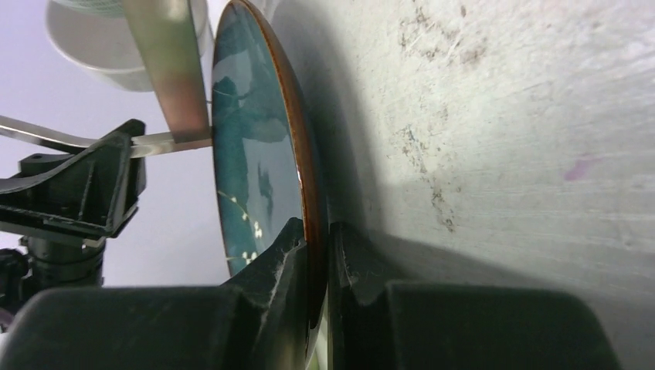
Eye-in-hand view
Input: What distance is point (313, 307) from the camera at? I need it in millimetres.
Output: 115 mm
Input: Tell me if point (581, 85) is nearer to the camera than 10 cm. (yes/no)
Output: Yes
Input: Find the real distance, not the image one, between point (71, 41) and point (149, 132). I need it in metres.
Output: 0.581 m
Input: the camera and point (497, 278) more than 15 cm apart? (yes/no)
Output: No
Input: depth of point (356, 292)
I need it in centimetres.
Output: 7.1 cm
